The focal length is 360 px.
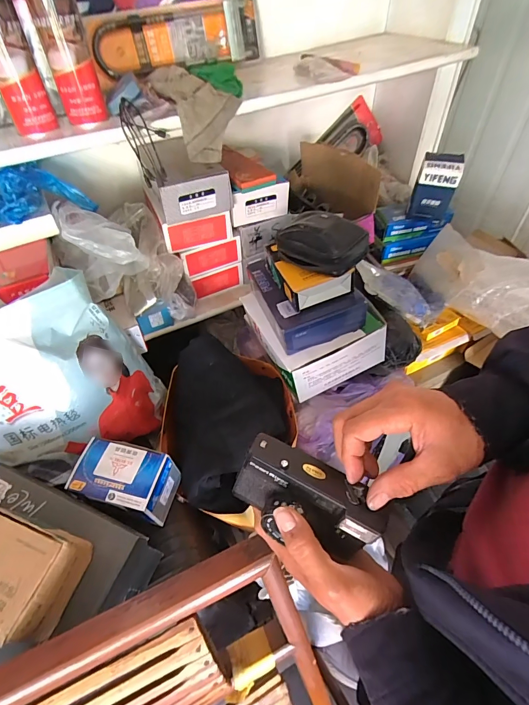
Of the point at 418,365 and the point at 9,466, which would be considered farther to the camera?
the point at 418,365

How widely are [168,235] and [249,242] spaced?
19.4 centimetres

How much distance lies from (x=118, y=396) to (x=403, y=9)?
0.872 m

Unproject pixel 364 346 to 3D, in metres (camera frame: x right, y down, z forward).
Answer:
(0.171, -0.008, 0.634)

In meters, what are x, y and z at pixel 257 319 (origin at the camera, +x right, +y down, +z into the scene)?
(-0.016, -0.063, 0.706)

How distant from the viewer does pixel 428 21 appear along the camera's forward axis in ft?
2.200

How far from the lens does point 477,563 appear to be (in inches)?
10.69

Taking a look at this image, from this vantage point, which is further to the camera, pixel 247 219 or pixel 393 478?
pixel 247 219

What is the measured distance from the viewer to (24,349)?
0.478m

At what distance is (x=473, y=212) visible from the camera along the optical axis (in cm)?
94.3

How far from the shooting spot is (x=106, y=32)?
1.980 feet

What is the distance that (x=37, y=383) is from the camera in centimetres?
50.2

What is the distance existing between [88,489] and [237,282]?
57.5 cm

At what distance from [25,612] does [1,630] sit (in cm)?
2.3

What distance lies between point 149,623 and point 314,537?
8.05 inches

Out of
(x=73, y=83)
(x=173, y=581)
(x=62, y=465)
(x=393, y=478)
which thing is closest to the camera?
(x=393, y=478)

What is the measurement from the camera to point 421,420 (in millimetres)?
274

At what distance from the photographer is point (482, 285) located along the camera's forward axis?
0.719 meters

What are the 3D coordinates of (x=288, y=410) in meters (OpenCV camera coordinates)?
(0.044, 0.114, 0.692)

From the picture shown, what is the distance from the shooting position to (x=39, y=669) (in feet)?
1.007

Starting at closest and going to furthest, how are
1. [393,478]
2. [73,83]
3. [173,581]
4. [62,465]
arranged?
[393,478] → [173,581] → [73,83] → [62,465]

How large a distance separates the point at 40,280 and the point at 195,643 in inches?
21.89
